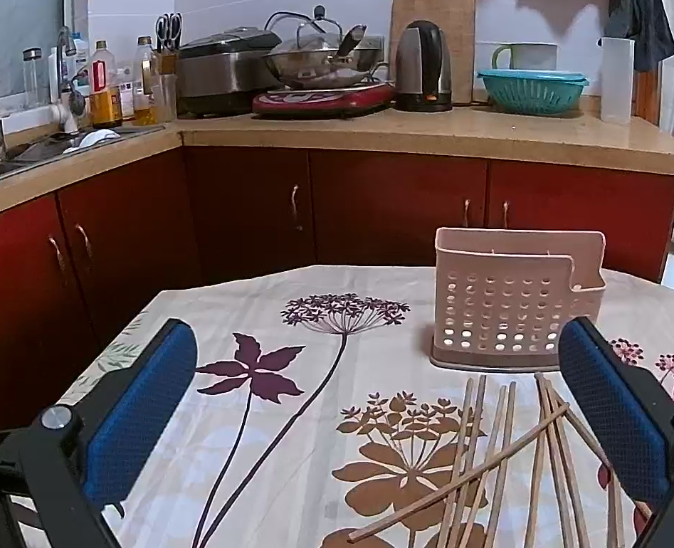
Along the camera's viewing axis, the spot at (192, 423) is 0.42 meters out.
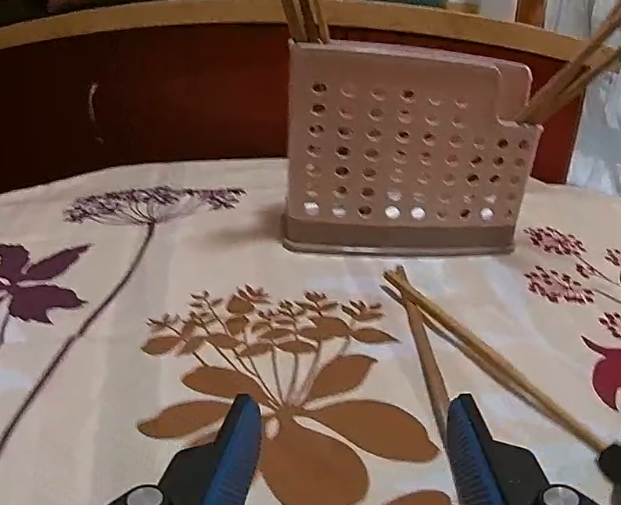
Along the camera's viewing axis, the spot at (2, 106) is 0.73 meters out.
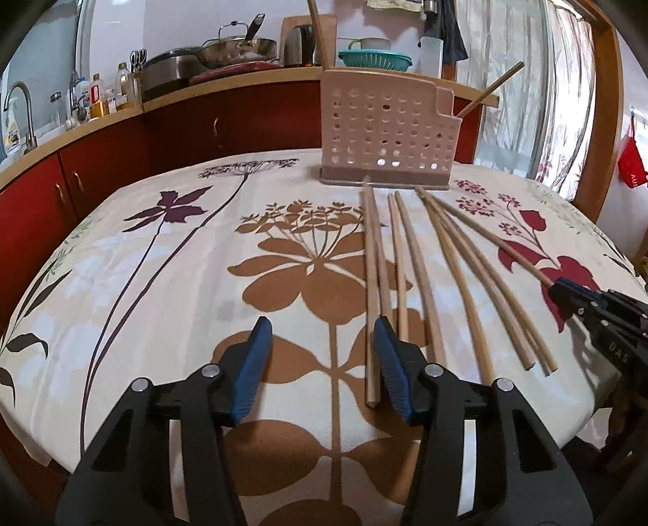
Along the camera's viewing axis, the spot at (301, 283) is 0.17 meters out.
